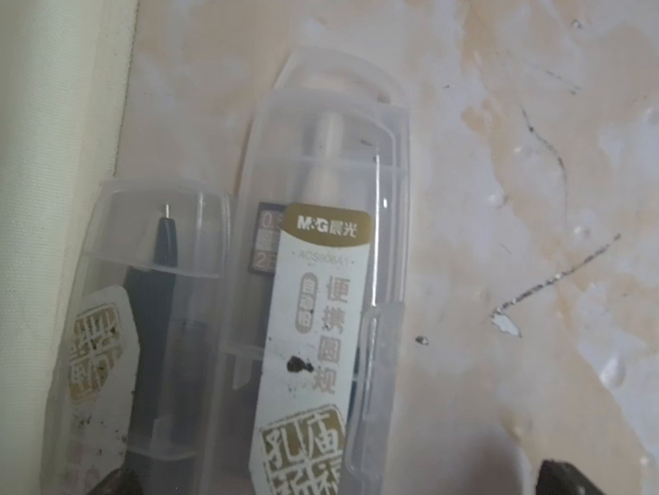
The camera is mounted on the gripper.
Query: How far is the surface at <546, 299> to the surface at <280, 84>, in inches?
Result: The surface at <546, 299> and the surface at <280, 84> sit about 3.5 inches from each other.
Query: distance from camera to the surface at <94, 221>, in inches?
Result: The distance between the lens and the surface at <94, 221> is 5.1 inches.
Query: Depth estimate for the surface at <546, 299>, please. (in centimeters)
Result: The range from the camera to the surface at <546, 299> is 10.9 centimeters.
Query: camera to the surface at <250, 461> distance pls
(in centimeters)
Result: The depth of the surface at <250, 461> is 10.8 centimeters.
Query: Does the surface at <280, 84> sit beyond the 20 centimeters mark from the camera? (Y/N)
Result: N
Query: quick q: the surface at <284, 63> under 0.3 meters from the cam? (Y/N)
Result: Y
